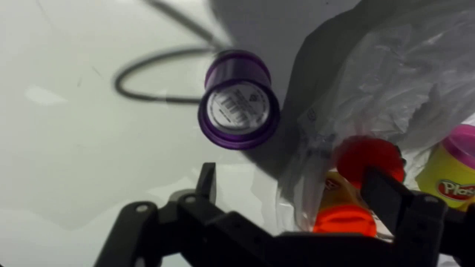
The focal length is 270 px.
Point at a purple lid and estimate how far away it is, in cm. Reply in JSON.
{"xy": [459, 142], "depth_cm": 21.1}
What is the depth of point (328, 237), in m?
0.10
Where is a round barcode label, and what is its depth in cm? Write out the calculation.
Pixel: (238, 108)
Endpoints: (209, 118), (268, 100)
Apparent size = √((268 - 209)² + (118 - 100)²) = 62 px
Real size ≈ 3.5 cm
Distance from the camera = focal length × real size / apparent size = 270 × 3.5 / 62 = 15.2 cm
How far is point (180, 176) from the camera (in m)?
0.26
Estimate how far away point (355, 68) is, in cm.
17.0
